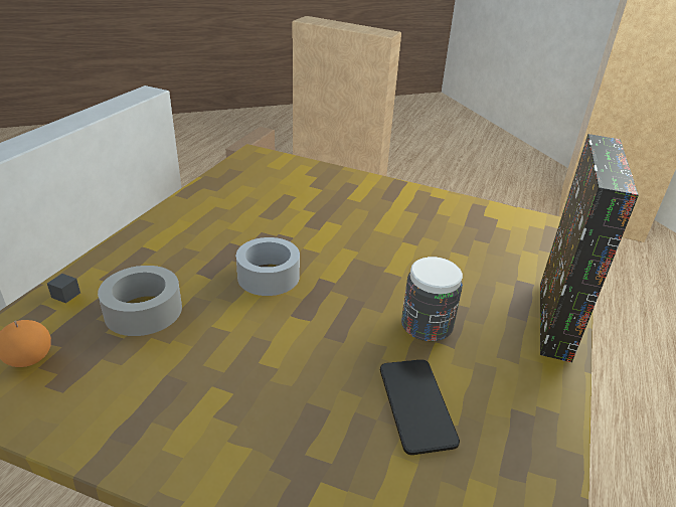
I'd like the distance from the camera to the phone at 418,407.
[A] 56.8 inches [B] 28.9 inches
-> [B] 28.9 inches
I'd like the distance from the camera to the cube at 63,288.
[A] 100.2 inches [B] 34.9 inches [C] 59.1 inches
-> [B] 34.9 inches
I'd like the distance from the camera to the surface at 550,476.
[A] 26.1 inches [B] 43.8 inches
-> [A] 26.1 inches
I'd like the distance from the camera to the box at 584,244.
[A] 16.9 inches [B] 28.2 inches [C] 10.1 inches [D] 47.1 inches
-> [B] 28.2 inches
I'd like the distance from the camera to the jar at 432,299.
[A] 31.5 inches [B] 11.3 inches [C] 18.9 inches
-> [A] 31.5 inches
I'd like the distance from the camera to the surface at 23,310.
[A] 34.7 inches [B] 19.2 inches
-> [A] 34.7 inches
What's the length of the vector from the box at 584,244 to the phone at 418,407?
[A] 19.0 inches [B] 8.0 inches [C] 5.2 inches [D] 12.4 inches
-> [D] 12.4 inches
